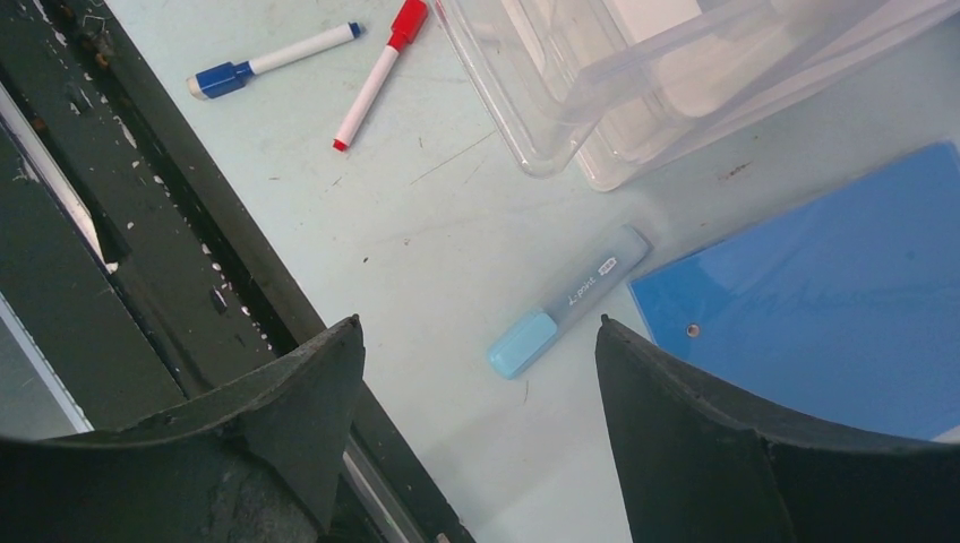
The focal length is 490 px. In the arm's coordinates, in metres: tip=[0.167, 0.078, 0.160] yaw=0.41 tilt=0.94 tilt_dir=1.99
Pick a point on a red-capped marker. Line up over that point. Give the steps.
Red-capped marker: pixel (351, 123)
Going straight down, the gripper lands at: (484, 309)
Gap right in the image: about -0.081 m
Gap up in the image: about 0.114 m
Image right, in the arm's axes = (cos(yaw), sin(yaw)) = (cos(0.41), sin(0.41)) = (0.917, 0.399)
Image up, in the arm's axes = (-sin(yaw), cos(yaw)) = (-0.399, 0.917)
Move = gap right * image right + gap up * image up = -0.081 * (0.917, 0.399) + 0.114 * (-0.399, 0.917) = (-0.120, 0.072) m
Goal = tip + move = (0.167, 0.078) + (-0.120, 0.072) = (0.047, 0.150) m
Length of the move = sqrt((-0.120)^2 + 0.072^2) = 0.140 m
Lined up to begin with (within 0.02 m)? 0.140 >= 0.02, so no
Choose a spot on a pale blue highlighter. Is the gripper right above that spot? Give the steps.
Pale blue highlighter: pixel (622, 249)
Going straight down, the gripper lands at: (484, 309)
Gap right in the image: about 0.084 m
Gap up in the image: about 0.037 m
Image right, in the arm's axes = (cos(yaw), sin(yaw)) = (cos(0.41), sin(0.41)) = (0.917, 0.399)
Image up, in the arm's axes = (-sin(yaw), cos(yaw)) = (-0.399, 0.917)
Move = gap right * image right + gap up * image up = 0.084 * (0.917, 0.399) + 0.037 * (-0.399, 0.917) = (0.062, 0.067) m
Goal = tip + move = (0.167, 0.078) + (0.062, 0.067) = (0.229, 0.145) m
Length of the move = sqrt(0.062^2 + 0.067^2) = 0.091 m
Lined up (within 0.02 m)? 0.091 >= 0.02, so no
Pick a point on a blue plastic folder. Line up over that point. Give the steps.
Blue plastic folder: pixel (808, 310)
Going straight down, the gripper lands at: (484, 309)
Gap right in the image: about 0.195 m
Gap up in the image: about -0.001 m
Image right, in the arm's axes = (cos(yaw), sin(yaw)) = (cos(0.41), sin(0.41)) = (0.917, 0.399)
Image up, in the arm's axes = (-sin(yaw), cos(yaw)) = (-0.399, 0.917)
Move = gap right * image right + gap up * image up = 0.195 * (0.917, 0.399) + (-0.001) * (-0.399, 0.917) = (0.179, 0.077) m
Goal = tip + move = (0.167, 0.078) + (0.179, 0.077) = (0.346, 0.155) m
Length of the move = sqrt(0.179^2 + 0.077^2) = 0.195 m
Lined up to begin with (within 0.02 m)? 0.195 >= 0.02, so no
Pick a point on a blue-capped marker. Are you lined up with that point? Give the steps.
Blue-capped marker: pixel (224, 78)
Going straight down, the gripper lands at: (484, 309)
Gap right in the image: about -0.159 m
Gap up in the image: about 0.142 m
Image right, in the arm's axes = (cos(yaw), sin(yaw)) = (cos(0.41), sin(0.41)) = (0.917, 0.399)
Image up, in the arm's axes = (-sin(yaw), cos(yaw)) = (-0.399, 0.917)
Move = gap right * image right + gap up * image up = -0.159 * (0.917, 0.399) + 0.142 * (-0.399, 0.917) = (-0.202, 0.067) m
Goal = tip + move = (0.167, 0.078) + (-0.202, 0.067) = (-0.035, 0.145) m
Length of the move = sqrt((-0.202)^2 + 0.067^2) = 0.213 m
Lined up (within 0.02 m)? 0.213 >= 0.02, so no
